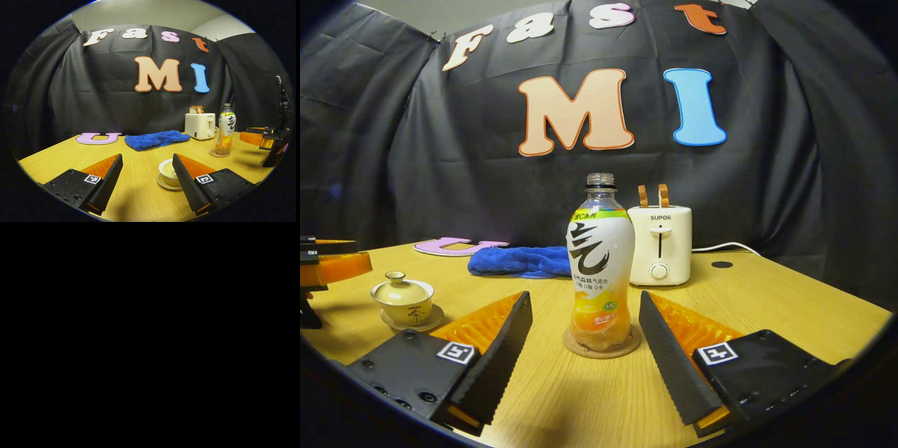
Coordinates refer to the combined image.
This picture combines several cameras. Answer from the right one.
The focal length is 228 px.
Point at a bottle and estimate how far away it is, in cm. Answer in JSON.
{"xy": [599, 270], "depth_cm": 19.5}
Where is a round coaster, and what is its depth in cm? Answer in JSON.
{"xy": [602, 350], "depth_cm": 19.9}
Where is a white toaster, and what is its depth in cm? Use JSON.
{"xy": [660, 245], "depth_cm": 41.4}
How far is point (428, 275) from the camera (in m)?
0.400
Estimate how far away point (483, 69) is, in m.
0.752
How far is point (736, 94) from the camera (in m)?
0.607
